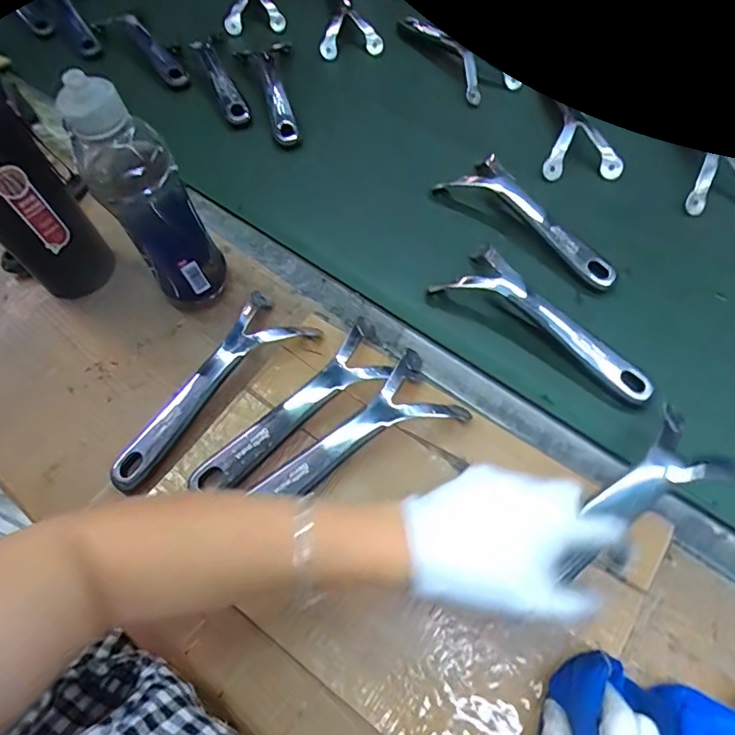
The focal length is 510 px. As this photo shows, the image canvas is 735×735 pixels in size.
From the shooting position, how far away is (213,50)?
75.3cm

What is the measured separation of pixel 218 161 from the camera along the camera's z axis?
2.003 ft

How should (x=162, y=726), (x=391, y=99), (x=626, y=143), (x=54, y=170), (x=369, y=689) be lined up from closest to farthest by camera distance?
(x=162, y=726) < (x=369, y=689) < (x=54, y=170) < (x=626, y=143) < (x=391, y=99)

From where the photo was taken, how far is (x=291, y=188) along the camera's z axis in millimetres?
642

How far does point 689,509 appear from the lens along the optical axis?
0.400m

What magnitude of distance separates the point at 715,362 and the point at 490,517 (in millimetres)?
304

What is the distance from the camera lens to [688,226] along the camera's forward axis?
55.4cm

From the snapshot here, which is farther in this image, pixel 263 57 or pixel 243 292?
pixel 263 57

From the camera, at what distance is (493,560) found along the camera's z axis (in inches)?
12.08

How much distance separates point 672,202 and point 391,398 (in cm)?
40.6

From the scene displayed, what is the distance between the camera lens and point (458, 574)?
30.4 centimetres

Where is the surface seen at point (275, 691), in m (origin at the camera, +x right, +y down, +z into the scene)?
(-0.066, 0.233, 0.363)

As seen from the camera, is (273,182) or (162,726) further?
(273,182)

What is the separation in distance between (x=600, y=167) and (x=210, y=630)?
61.7 cm

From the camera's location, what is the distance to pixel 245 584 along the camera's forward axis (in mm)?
323

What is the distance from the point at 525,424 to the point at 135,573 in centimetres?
32.1

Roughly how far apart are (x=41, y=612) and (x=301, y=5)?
35.42 inches

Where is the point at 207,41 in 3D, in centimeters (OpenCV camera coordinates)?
(-24.0, -48.9, 75.7)

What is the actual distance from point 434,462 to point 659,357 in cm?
23.6

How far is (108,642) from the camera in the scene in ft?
1.334

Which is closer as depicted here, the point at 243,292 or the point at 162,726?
the point at 162,726

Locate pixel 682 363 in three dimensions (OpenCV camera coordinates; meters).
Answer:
(0.291, -0.003, 0.467)

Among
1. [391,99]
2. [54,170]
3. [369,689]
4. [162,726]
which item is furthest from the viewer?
[391,99]
